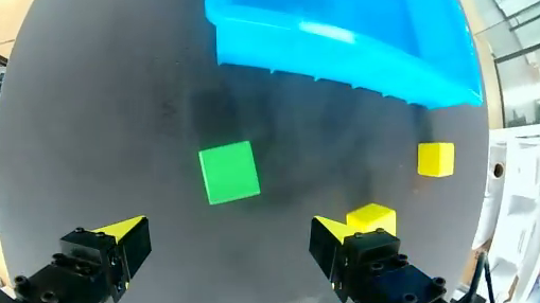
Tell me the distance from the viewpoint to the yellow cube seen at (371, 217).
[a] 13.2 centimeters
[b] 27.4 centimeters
a
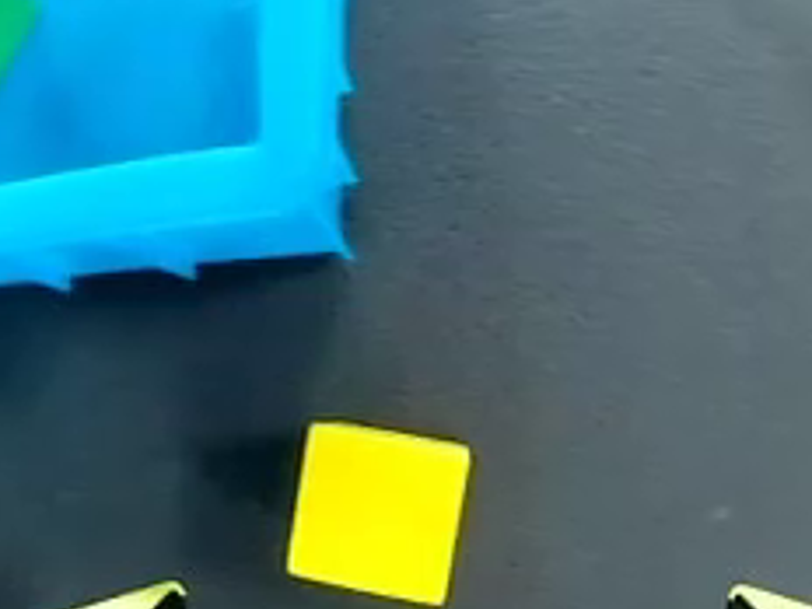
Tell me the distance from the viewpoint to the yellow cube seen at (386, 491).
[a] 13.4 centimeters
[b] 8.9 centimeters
a
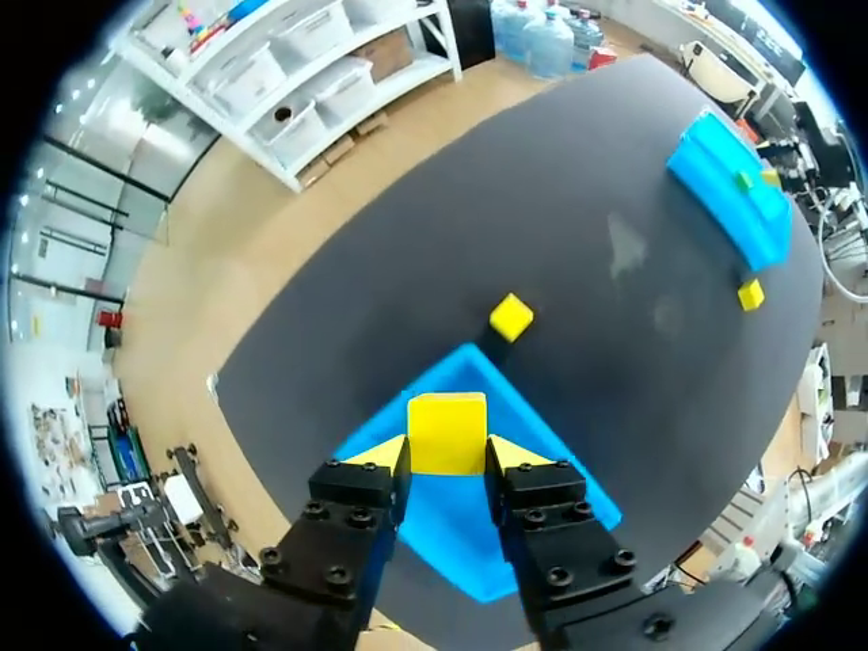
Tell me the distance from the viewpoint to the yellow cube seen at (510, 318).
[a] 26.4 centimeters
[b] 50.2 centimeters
a
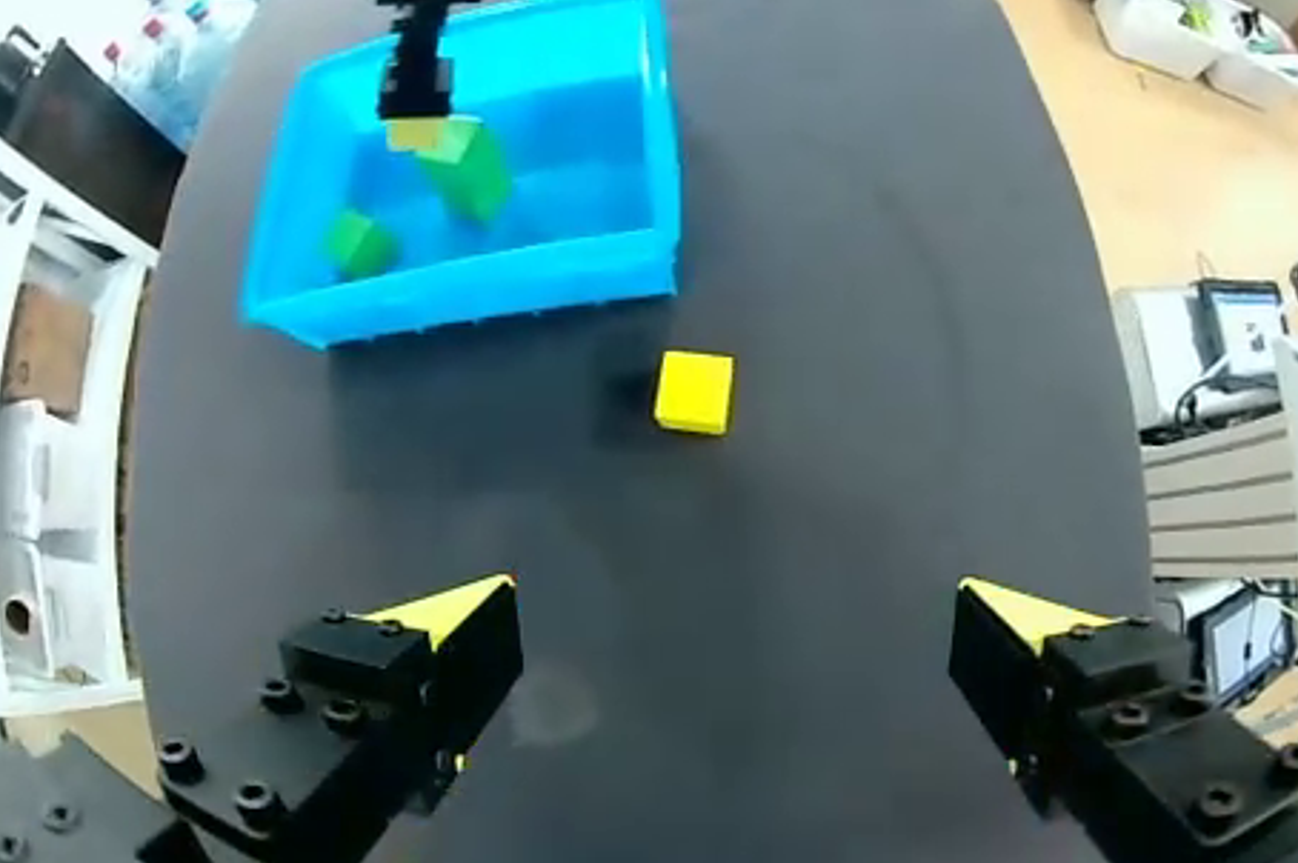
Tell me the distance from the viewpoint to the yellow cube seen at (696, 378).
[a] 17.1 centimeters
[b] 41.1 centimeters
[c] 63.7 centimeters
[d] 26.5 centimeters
d
